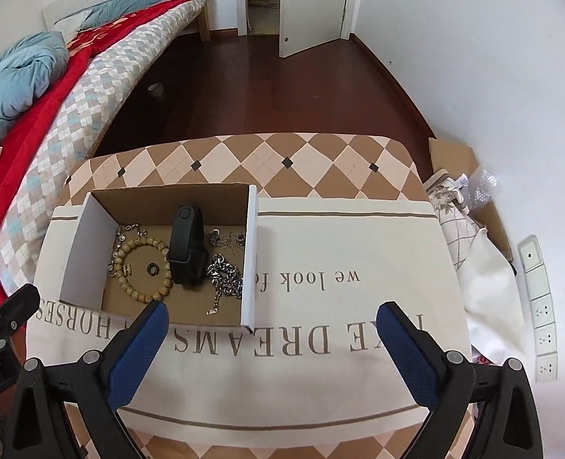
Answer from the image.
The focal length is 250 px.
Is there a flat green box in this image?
No.
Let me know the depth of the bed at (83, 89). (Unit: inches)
Depth: 16.1 inches.
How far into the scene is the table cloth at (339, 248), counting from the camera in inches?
Maybe 10.6 inches.
